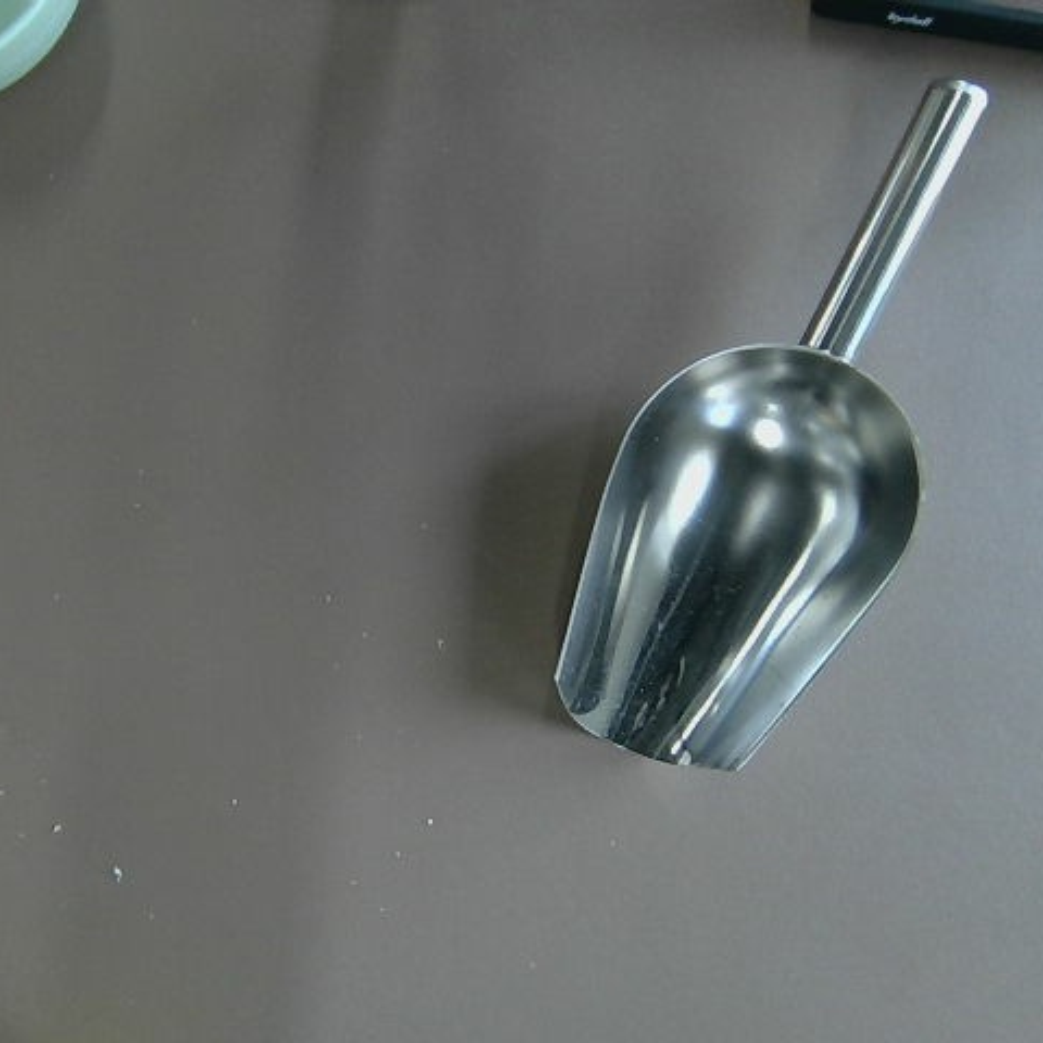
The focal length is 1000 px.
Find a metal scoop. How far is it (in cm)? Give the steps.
Position in the image: (761, 494)
Edges: (713, 354), (916, 514)
Apparent span = sqrt((916 - 713)^2 + (514 - 354)^2) = 258 px
Real span: about 8.2 cm
Distance from the camera = focal length * real span / apparent span = 1000 * 8.2 / 258 = 31.8 cm
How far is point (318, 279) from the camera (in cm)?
36.9
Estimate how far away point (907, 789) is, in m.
0.356
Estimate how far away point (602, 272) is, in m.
0.367
